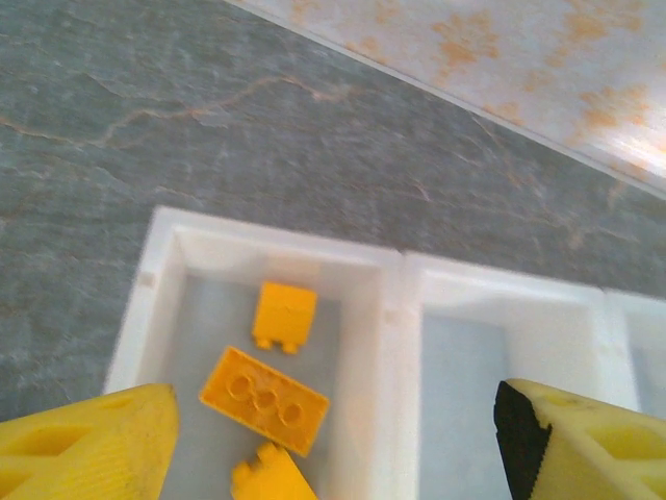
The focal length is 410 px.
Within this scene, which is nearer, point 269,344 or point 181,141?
point 269,344

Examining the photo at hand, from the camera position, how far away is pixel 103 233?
0.833ft

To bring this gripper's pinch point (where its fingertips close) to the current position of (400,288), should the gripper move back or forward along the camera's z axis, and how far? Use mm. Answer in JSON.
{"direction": "forward", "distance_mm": 107}

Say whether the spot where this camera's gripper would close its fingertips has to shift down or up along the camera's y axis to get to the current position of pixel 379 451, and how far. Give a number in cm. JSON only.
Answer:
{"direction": "down", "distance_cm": 5.1}

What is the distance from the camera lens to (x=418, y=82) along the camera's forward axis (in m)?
0.359

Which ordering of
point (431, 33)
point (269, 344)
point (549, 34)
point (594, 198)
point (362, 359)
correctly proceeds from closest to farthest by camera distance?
1. point (362, 359)
2. point (269, 344)
3. point (549, 34)
4. point (431, 33)
5. point (594, 198)

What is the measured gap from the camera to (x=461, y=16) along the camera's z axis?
0.320 m

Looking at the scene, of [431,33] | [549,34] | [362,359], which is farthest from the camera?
[431,33]

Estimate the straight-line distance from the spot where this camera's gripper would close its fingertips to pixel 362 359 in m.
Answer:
0.117

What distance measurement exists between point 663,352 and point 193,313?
0.333m

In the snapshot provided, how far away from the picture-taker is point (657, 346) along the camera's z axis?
297mm

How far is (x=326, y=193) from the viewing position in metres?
0.300

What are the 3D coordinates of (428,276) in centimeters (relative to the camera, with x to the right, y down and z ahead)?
(5.1, 1.3, 20.8)

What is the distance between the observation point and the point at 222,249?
0.663 ft

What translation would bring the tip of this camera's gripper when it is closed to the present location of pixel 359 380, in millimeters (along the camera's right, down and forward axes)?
(15, 31, 114)

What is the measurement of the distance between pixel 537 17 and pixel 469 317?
0.755 feet

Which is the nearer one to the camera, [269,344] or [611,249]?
[269,344]

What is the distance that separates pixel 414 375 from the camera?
0.188 metres

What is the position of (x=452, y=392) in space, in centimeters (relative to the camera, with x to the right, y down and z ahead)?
(8.2, 9.3, 26.8)

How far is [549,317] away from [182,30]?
0.335 meters

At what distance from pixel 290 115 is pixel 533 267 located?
0.735 feet

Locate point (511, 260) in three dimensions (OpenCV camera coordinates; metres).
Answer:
(0.143, 0.008, 0.318)

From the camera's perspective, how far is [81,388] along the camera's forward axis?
223mm

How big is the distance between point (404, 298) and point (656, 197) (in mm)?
336

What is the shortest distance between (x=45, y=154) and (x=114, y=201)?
5.5 cm

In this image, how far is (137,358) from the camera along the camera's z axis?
6.49 inches

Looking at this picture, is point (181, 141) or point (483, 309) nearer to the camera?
point (483, 309)
